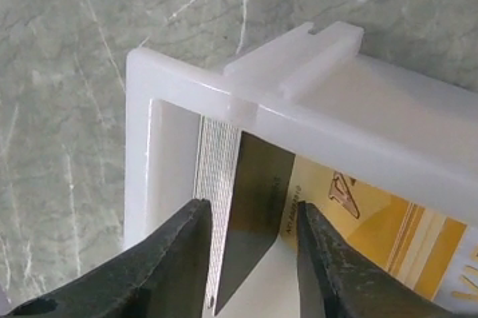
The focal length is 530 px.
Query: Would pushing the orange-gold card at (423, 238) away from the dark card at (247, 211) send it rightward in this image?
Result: yes
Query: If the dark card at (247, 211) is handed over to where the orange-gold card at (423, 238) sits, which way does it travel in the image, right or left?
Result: right
